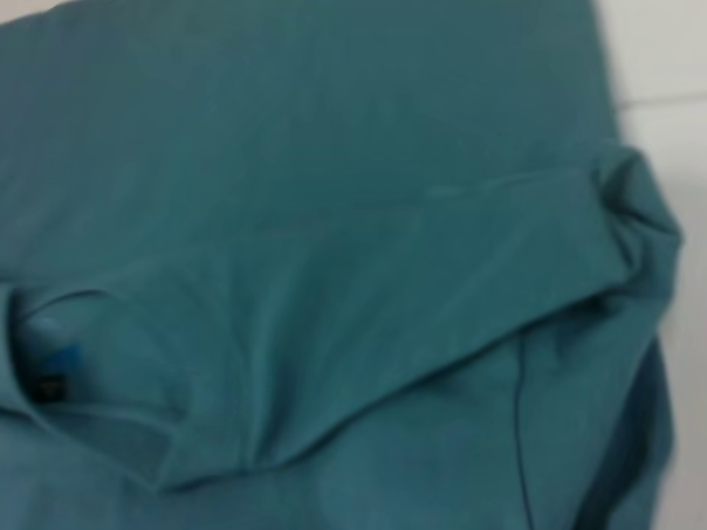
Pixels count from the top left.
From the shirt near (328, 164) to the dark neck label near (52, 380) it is 15.9 cm.
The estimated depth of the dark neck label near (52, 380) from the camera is 31.3 cm.
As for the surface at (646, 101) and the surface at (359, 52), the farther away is the surface at (359, 52).
